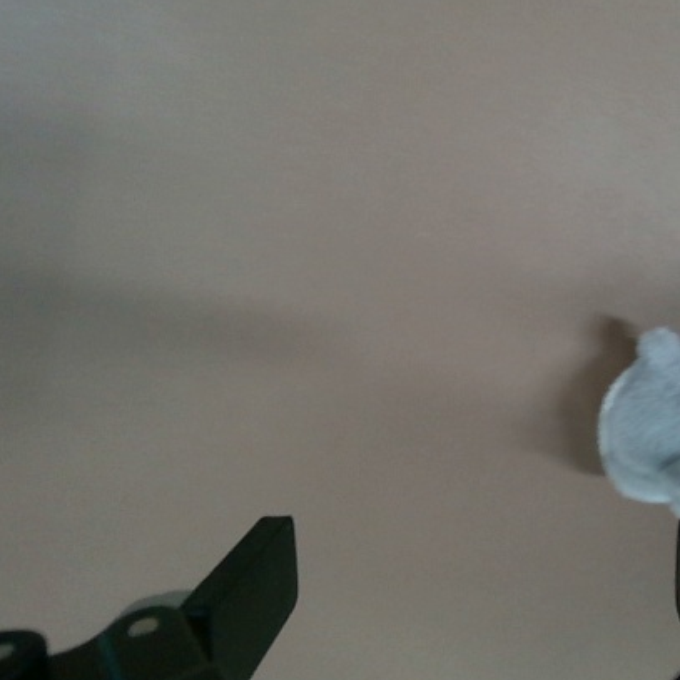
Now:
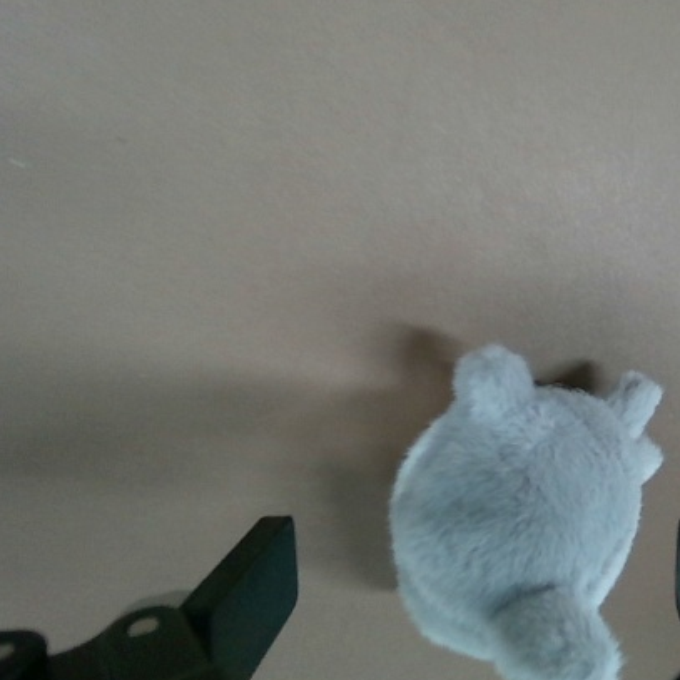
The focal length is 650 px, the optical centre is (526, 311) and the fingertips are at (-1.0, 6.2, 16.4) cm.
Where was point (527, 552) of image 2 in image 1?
out of view
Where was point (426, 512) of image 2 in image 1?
[623, 416]
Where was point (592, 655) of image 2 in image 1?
out of view
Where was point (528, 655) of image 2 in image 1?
out of view
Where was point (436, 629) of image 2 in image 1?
[630, 482]
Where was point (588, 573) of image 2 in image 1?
out of view
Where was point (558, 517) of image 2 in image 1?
out of view
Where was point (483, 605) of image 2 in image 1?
[657, 462]
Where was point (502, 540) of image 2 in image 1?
[667, 430]
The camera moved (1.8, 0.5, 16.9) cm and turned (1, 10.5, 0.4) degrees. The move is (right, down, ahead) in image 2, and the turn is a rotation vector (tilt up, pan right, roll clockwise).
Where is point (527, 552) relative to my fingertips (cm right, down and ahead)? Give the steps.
Match in image 1: out of view, so can't triangulate
Depth by eye ~ 17.9 cm
Right of the camera = (x - centre x) * depth / focal length = (527 - 526) * 17.9 / 650 = 0.0 cm
Down from the camera = (y - centre y) * depth / focal length = (552 - 311) * 17.9 / 650 = 6.6 cm
Offset = (right, down, depth) - fingertips = (0.0, 6.6, 17.9) - (-1.0, 6.2, 16.4) = (1.0, 0.4, 1.5) cm
Between the fingers? maybe
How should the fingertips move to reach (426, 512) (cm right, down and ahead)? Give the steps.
Match in image 1: (623, 416)
Lens distortion: small
Corrected for the turn = (623, 416) rotated by (-1, -10.5, -0.4) degrees = (504, 426)
Shift in y = 426 - 512 = -86 px
Pixels from centre = 426 - 311 = 115 px
Depth = (focal length * move down - pixels from centre * move ahead) / shift = (650 * 0.5 - 115 * 16.9) / (-86) = (325 - 1943.5) / (-86) = -1618.5 / (-86) = 18.8 cm
Right of the camera = (x - centre x) * depth / focal length = (426 - 526) * 18.8 / 650 = -2.9 cm
Down from the camera = (y - centre y) * depth / focal length = (512 - 311) * 18.8 / 650 = 5.8 cm
Offset = (right, down, depth) - fingertips = (-2.9, 5.8, 18.8) - (-1.0, 6.2, 16.4) = (-1.9, -0.4, 2.4) cm
Between the fingers? no
